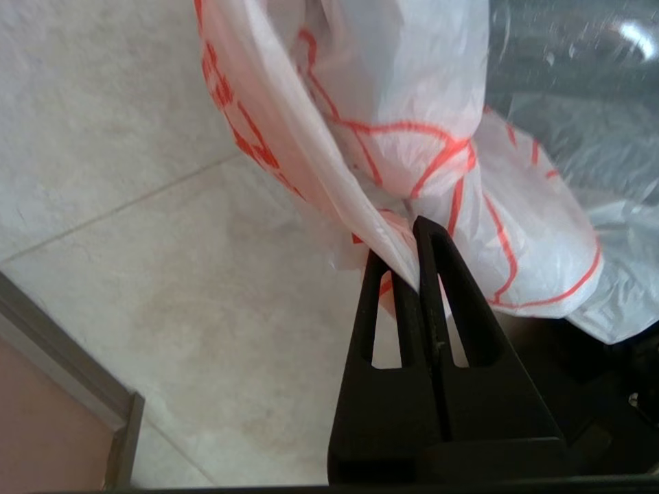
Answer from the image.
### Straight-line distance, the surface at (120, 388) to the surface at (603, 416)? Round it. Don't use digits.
forty-three centimetres

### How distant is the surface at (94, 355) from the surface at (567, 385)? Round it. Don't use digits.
forty-three centimetres

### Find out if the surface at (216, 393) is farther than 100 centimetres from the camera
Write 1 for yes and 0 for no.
0

